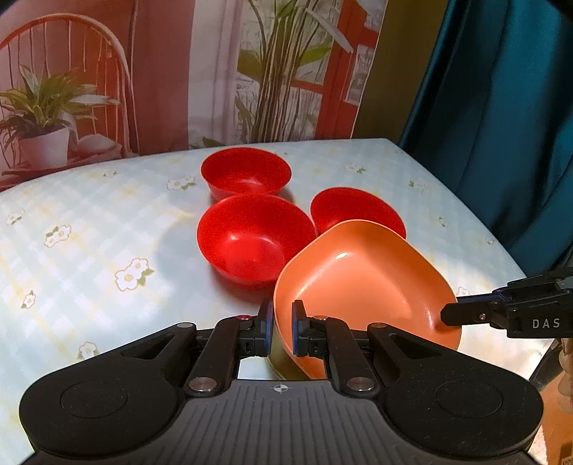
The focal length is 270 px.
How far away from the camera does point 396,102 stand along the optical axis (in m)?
0.646

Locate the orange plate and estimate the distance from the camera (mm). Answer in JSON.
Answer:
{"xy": [362, 283], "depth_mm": 217}

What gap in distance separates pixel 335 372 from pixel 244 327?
0.047m

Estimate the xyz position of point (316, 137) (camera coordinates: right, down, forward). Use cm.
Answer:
(8.5, -24.8, 60.4)

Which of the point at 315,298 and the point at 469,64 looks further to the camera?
the point at 469,64

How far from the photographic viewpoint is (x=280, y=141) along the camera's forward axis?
0.595m

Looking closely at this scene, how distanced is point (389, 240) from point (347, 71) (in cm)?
47.5

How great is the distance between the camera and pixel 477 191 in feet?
1.481

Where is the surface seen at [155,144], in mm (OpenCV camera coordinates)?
(-270, -210, 507)

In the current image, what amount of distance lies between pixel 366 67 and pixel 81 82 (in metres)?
0.607

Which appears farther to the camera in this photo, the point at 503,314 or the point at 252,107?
the point at 252,107

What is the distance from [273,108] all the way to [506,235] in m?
0.574

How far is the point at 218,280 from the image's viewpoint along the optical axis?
0.278 m

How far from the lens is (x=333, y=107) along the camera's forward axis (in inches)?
22.08

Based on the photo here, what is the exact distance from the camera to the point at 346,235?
0.736 ft

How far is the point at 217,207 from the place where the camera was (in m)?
0.281

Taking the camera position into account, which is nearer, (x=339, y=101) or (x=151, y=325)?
(x=151, y=325)

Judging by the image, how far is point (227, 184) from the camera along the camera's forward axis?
1.247ft
